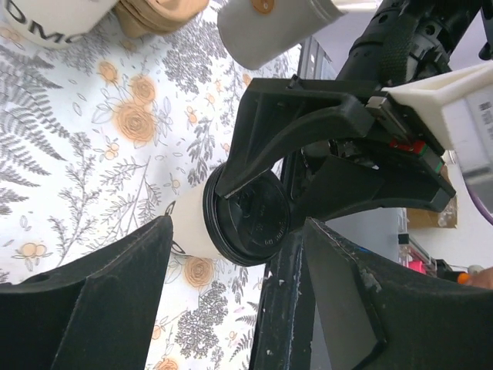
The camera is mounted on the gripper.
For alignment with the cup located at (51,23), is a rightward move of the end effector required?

no

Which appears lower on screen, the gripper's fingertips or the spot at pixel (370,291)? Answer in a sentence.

The spot at pixel (370,291) is lower in the picture.

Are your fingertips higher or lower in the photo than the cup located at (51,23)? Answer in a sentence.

In the photo, the fingertips appear lower than the cup located at (51,23).

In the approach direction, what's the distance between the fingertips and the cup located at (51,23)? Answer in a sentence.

Along the tool axis, the cup located at (51,23) sits beyond the tool tip by 16.4 centimetres.

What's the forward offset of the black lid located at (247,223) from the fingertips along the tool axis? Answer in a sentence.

The remaining forward travel before the fingers are even with the black lid located at (247,223) is 5.0 centimetres.

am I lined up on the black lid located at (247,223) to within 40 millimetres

no

